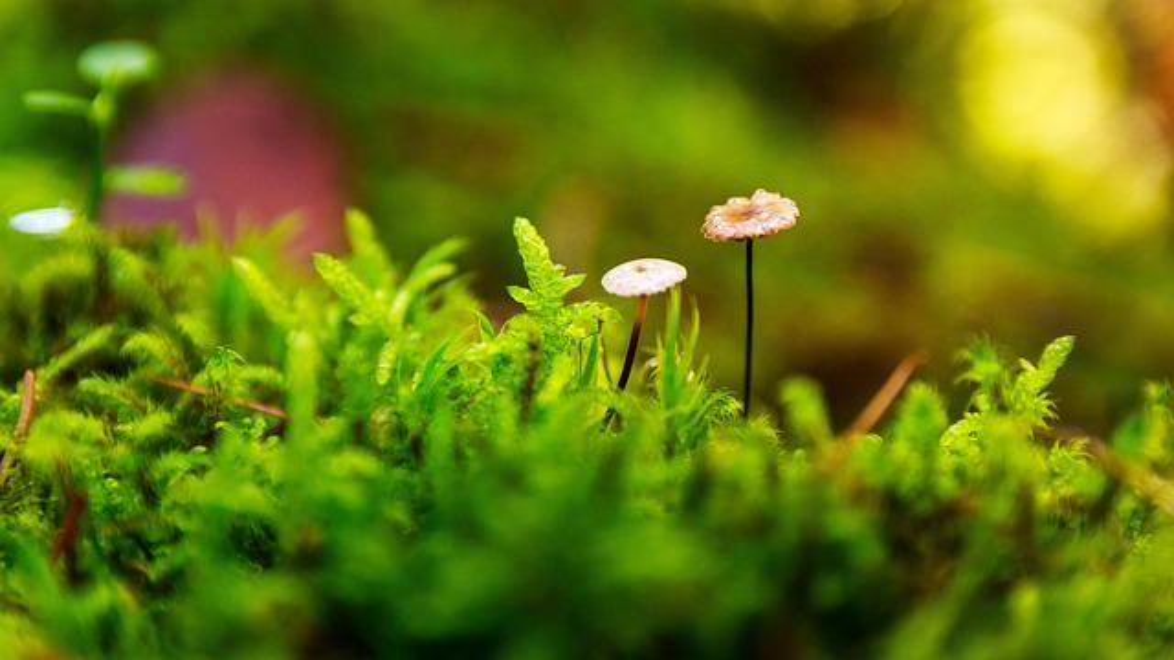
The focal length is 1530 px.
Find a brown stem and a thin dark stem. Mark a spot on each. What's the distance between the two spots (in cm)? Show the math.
Brown stem: at (633, 343), depth: about 16.4 cm
Thin dark stem: at (749, 332), depth: about 16.3 cm
Gap in the image plane: about 1.2 cm
Depth gap = 16.4 - 16.3 = 0.1 cm
Total distance = sqrt(gap in the image plane^2 + depth gap^2) = sqrt(1.2^2 + 0.1^2) = 1.2 cm
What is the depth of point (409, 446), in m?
0.142
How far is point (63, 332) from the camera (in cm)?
17.9
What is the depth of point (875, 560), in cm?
12.5
